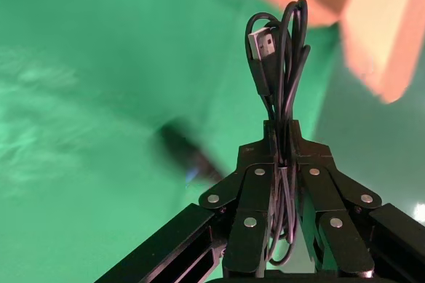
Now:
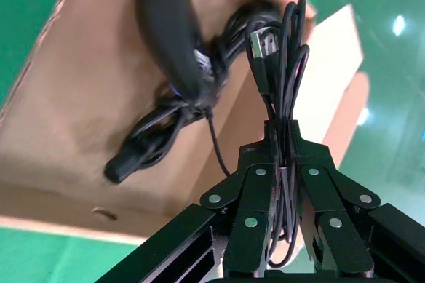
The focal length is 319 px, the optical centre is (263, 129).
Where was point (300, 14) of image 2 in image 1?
moved
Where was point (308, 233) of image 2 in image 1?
on the gripper
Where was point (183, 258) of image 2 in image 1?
on the gripper
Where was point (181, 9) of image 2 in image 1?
out of view
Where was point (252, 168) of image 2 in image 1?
on the gripper
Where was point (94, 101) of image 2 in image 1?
out of view
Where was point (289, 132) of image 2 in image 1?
on the gripper
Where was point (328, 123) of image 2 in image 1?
out of view
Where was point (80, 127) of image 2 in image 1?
out of view
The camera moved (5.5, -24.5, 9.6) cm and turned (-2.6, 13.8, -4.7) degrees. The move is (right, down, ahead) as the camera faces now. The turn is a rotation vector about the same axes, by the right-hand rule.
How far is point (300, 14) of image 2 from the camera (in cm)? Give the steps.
In image 1: it moved, so can't triangulate
Estimated depth ~ 14.0 cm
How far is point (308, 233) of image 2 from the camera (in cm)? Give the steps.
In image 1: it moves with the camera, so can't triangulate
Estimated depth ~ 10.2 cm
